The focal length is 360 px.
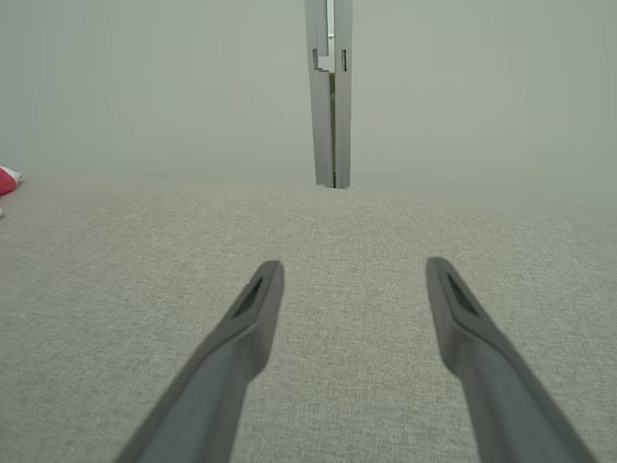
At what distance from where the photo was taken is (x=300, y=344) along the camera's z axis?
233 millimetres

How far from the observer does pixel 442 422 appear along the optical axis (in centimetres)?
18.5

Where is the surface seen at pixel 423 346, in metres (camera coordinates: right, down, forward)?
(0.075, 0.075, 0.225)

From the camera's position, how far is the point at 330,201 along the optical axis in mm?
419

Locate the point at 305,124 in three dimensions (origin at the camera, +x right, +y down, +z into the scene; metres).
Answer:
(-0.004, -0.214, 0.726)

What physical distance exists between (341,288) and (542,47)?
0.57 m

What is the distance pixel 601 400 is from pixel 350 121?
609 millimetres

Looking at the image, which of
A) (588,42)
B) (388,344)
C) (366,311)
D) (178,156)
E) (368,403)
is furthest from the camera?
(178,156)

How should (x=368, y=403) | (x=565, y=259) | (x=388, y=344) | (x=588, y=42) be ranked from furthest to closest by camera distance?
1. (x=588, y=42)
2. (x=565, y=259)
3. (x=388, y=344)
4. (x=368, y=403)

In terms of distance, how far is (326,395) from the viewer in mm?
202

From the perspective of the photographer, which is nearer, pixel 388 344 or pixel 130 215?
pixel 388 344

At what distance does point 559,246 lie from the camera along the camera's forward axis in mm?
318

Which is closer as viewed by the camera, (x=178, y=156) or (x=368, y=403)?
(x=368, y=403)

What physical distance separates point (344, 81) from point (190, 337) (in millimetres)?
569

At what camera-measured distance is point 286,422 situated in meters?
0.19

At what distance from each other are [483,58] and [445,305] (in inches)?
25.47

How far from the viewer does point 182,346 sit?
0.785 feet

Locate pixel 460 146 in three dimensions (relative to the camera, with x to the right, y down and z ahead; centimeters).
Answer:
(29.2, -16.3, 67.0)

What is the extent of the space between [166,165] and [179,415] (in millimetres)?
868

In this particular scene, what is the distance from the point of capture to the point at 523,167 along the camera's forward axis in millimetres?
657

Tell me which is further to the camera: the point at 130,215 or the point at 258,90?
the point at 258,90

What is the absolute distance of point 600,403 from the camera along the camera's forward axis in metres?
0.18

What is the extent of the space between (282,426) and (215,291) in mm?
122
